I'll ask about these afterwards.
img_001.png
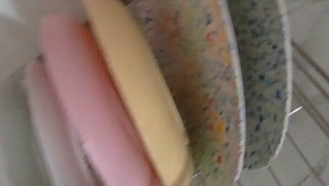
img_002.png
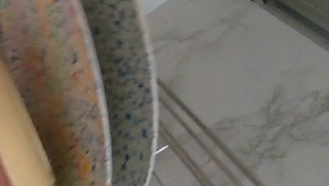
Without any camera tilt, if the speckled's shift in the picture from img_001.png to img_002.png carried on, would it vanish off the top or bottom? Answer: bottom
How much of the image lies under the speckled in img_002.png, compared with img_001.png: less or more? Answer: less
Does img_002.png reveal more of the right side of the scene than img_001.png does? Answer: yes
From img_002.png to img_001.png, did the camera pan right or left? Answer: left
